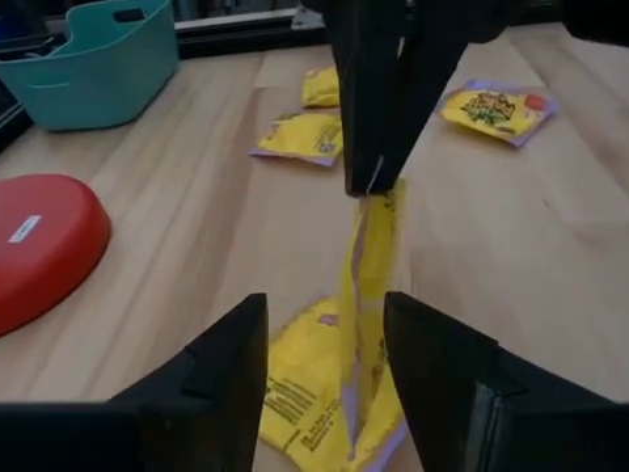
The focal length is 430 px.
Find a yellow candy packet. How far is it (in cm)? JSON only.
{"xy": [502, 110], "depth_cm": 33.6}
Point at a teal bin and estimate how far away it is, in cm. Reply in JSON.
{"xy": [85, 87], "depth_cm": 40.0}
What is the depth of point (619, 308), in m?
0.203
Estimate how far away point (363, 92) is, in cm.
10.6
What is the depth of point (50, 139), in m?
0.436
